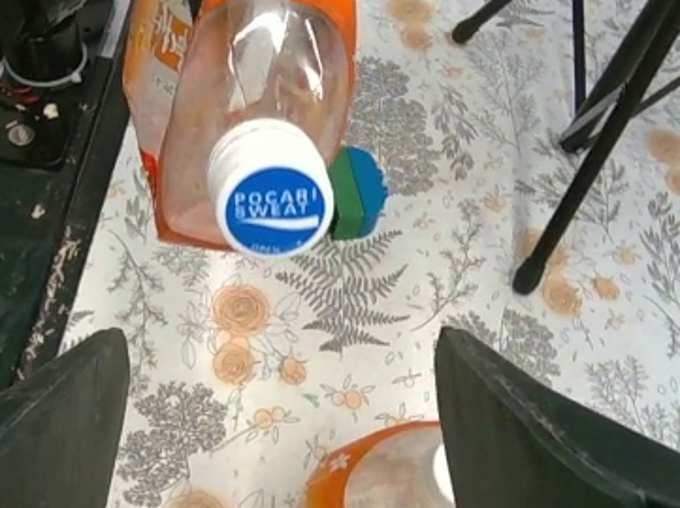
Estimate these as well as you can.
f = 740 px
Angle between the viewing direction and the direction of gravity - 33 degrees
